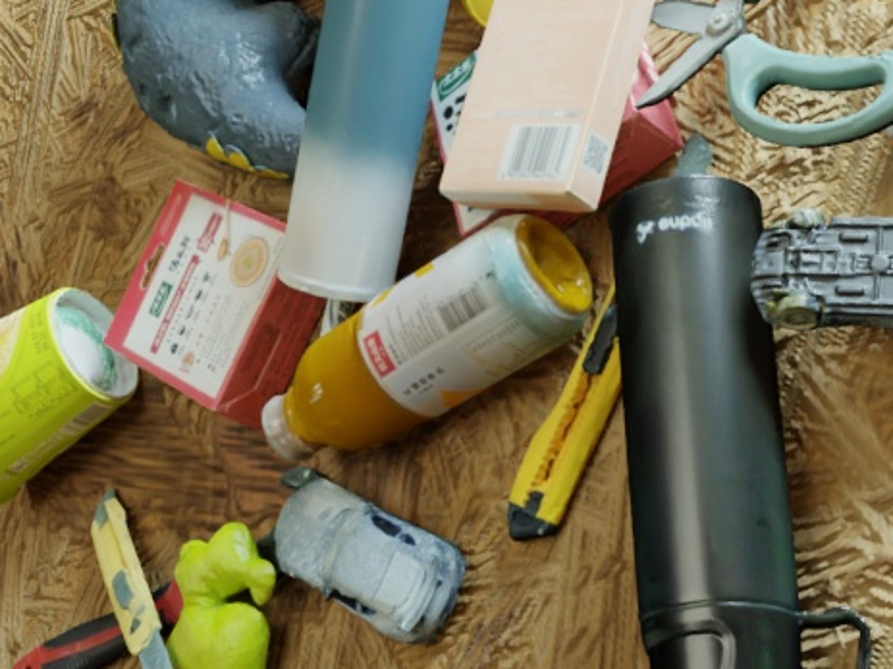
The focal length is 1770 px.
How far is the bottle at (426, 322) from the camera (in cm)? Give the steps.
Edges: (270, 445), (579, 251)
Real span ≈ 18.3 cm
Apparent span = √((579 − 270)² + (445 − 251)²) = 365 px
Depth = focal length × real span ÷ apparent span = 1770 × 18.3 ÷ 365 = 88.7 cm
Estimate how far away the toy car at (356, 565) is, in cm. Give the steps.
Edges: (278, 514), (454, 608)
Real span ≈ 10.0 cm
Apparent span = √((454 − 278)² + (608 − 514)²) = 200 px
Depth = focal length × real span ÷ apparent span = 1770 × 10.0 ÷ 200 = 88.5 cm
